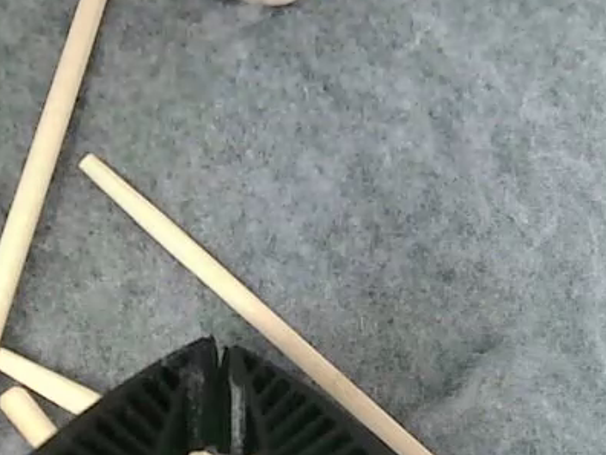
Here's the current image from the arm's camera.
> The point at (x=504, y=371) — depth?
7.2 inches or so.
> Any idea how far the point at (x=525, y=130) is from the point at (x=204, y=389)?
About 5.2 inches apart.
> Tell me how far it is between the point at (x=132, y=396) and the point at (x=398, y=446).
Close to 3.2 inches.
> Calculate the distance from the point at (x=504, y=371) to the point at (x=29, y=124).
roughly 5.2 inches
> which one closer to camera, the point at (x=204, y=389) or the point at (x=398, y=446)?
The point at (x=204, y=389) is closer.
> Estimate the camera's range to the point at (x=525, y=130).
Estimated at 8.1 inches.
